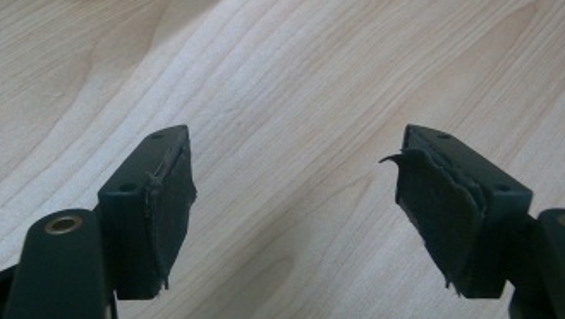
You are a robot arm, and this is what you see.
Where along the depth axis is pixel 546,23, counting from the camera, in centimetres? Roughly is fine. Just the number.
20
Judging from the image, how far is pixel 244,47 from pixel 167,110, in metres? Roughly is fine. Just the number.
0.05
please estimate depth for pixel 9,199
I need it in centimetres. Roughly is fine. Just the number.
14
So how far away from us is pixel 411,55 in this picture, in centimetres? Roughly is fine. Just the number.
19
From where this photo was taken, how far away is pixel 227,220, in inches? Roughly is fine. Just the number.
6
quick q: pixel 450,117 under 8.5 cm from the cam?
No.
